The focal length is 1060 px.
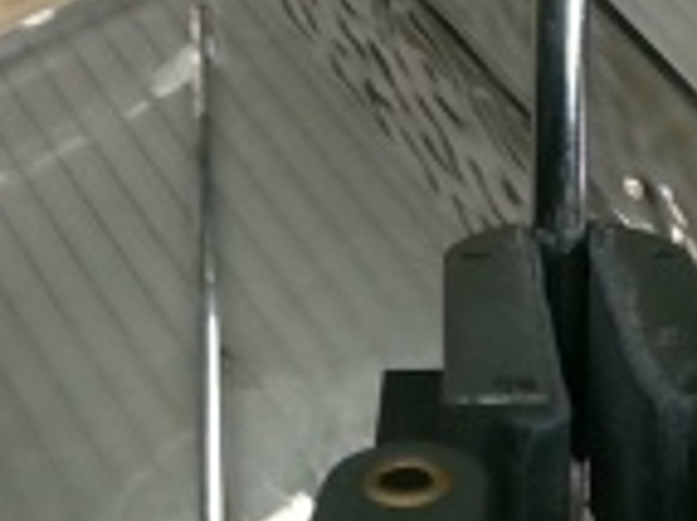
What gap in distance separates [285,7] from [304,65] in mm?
20

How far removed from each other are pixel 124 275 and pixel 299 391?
5.8cm

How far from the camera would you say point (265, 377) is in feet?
0.898

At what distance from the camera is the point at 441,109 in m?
0.259

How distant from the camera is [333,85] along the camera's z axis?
314mm

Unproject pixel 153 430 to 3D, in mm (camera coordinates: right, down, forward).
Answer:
(-47, 42, 269)

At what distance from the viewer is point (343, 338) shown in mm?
278

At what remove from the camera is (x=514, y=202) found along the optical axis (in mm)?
248

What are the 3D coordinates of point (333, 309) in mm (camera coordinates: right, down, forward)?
(-3, 13, 282)

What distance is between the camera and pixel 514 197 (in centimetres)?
24.7

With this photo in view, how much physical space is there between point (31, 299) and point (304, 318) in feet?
0.232

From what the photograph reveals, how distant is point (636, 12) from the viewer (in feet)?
1.069

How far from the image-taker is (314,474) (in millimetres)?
262

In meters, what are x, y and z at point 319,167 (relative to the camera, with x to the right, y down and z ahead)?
(-0.007, -0.026, 0.302)

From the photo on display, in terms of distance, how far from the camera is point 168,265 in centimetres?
28.9

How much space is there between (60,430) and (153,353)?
1.13 inches
